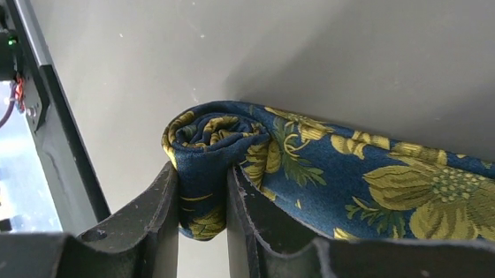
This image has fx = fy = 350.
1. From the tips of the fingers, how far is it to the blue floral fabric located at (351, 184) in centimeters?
approx 5.9 centimeters
